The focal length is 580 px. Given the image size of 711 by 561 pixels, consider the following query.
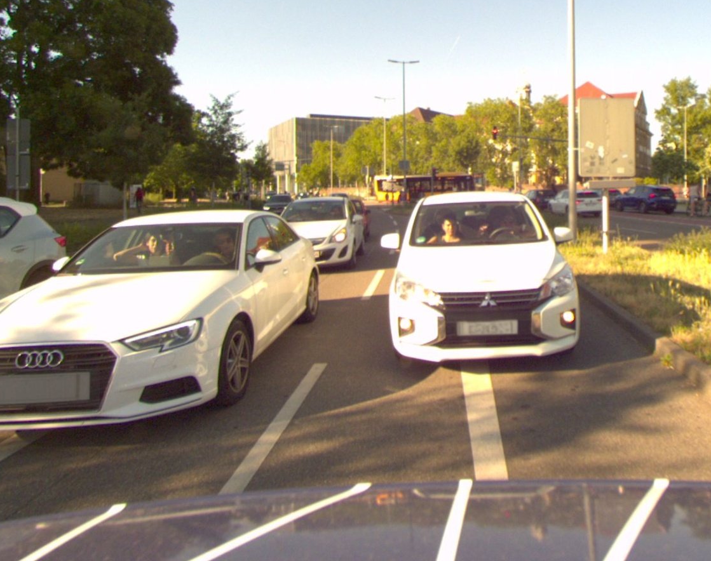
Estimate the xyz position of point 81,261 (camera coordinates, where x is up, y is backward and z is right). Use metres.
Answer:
(0.21, -5.49, -2.23)

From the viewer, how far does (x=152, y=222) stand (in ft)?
82.2

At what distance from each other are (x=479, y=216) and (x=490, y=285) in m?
1.45

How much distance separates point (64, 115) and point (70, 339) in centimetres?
2831

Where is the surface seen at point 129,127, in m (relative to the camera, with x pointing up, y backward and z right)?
(5.73, -22.56, -7.97)

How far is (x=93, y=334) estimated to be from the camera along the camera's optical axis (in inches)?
166

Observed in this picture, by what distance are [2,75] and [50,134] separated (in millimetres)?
3131

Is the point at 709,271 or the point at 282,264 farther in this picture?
the point at 709,271

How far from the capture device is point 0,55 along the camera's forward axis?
27.3 m

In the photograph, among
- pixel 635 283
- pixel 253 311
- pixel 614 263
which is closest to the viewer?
pixel 253 311

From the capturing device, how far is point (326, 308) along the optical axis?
8743 millimetres

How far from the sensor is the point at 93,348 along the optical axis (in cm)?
407

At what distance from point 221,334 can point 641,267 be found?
27.5 feet

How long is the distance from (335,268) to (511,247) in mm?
5478

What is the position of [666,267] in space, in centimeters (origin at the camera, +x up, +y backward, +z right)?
(18, -935, 545)

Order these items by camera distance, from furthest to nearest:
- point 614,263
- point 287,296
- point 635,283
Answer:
point 614,263 → point 635,283 → point 287,296

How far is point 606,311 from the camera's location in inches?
262

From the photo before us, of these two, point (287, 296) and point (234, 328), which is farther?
point (287, 296)

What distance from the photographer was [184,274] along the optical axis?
20.7 ft

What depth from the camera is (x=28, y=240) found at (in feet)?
25.9

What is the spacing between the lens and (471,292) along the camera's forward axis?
4698 millimetres

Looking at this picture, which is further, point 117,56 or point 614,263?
point 117,56

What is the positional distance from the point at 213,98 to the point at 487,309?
32.2 meters
